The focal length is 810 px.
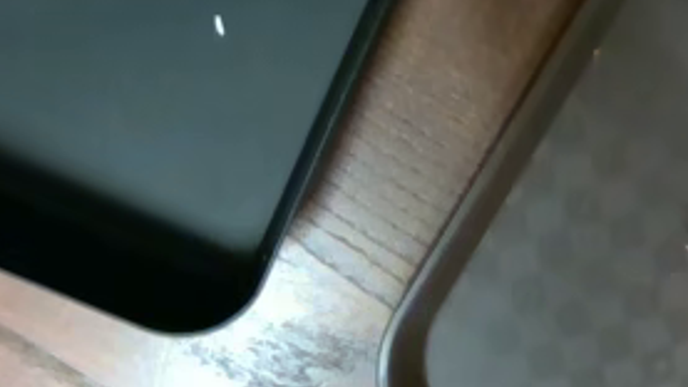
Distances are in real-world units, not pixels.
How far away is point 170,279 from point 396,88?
9.5 cm

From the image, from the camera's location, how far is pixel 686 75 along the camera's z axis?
0.25m

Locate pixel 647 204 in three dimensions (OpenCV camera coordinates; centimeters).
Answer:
(10.1, 0.4, 25.6)

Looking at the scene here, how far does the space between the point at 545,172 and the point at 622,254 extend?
1.52 inches

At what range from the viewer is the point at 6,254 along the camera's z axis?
0.26m

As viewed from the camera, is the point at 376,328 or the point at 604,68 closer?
the point at 604,68

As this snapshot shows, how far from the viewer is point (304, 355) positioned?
283 mm

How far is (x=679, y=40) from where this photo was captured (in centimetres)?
24.7

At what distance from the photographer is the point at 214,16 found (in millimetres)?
267

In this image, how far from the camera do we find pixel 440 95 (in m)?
0.26

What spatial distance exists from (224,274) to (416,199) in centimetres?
6.7

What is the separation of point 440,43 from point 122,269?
12.3 centimetres

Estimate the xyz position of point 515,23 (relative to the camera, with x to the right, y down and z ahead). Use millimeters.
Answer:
(55, -55, 256)

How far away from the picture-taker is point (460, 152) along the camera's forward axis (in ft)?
0.87

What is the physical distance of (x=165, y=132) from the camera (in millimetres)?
275

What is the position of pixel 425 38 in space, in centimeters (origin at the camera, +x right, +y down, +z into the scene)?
(2.7, -5.0, 26.1)

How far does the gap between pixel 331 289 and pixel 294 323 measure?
18 millimetres

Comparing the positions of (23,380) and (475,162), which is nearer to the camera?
(475,162)

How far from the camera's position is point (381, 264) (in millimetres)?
275
